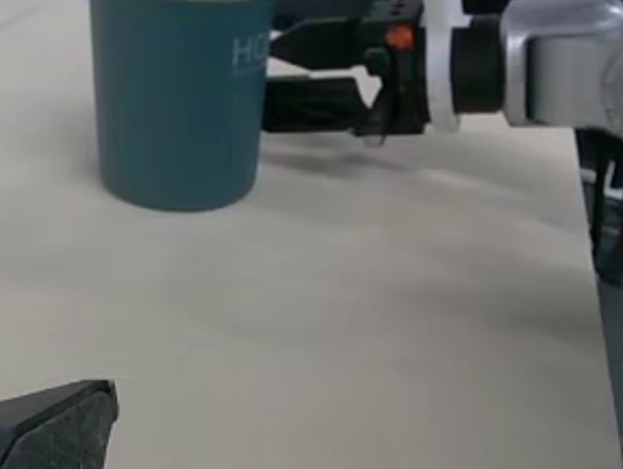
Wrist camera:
The camera sees pixel (176, 94) at a depth of 36.5 cm.
Along the camera's viewing axis, pixel (51, 166) is 42.3 cm out.
The estimated depth of pixel (441, 81) from the camera is 43.0 cm.
Measured point to point, pixel (176, 94) and pixel (524, 85) are 16.9 cm apart.
Along the camera's viewing axis, pixel (29, 467) is 7.6 cm out.
Between pixel (593, 55) and pixel (415, 55), the distance is 8.4 cm.
